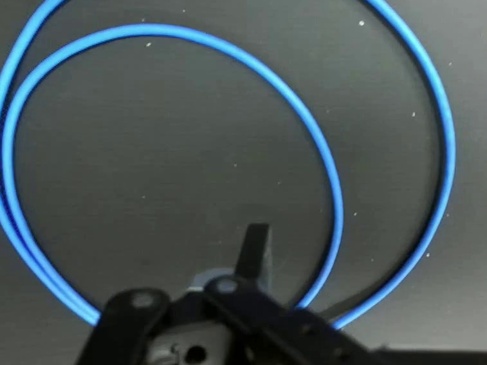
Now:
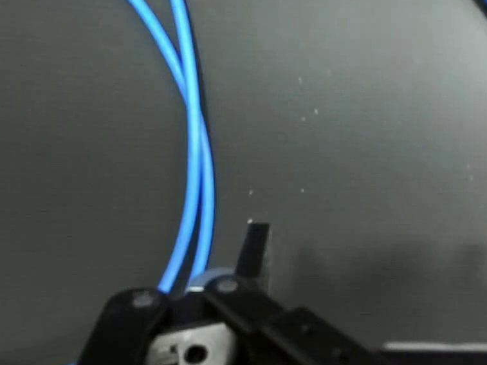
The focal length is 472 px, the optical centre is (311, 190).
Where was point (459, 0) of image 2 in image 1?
out of view
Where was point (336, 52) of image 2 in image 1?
out of view
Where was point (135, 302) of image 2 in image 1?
on the gripper
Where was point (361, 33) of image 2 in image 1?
out of view
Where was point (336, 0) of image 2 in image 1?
out of view
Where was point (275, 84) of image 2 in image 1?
out of view
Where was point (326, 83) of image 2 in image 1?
out of view
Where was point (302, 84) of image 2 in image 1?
out of view
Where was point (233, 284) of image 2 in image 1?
on the gripper
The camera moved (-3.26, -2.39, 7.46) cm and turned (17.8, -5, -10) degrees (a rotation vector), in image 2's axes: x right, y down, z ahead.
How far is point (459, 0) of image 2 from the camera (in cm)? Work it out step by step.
Same point in image 1: out of view, so can't triangulate
Estimated depth ≈ 19.8 cm
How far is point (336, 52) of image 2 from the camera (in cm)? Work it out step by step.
Same point in image 1: out of view, so can't triangulate
Estimated depth ≈ 20.8 cm
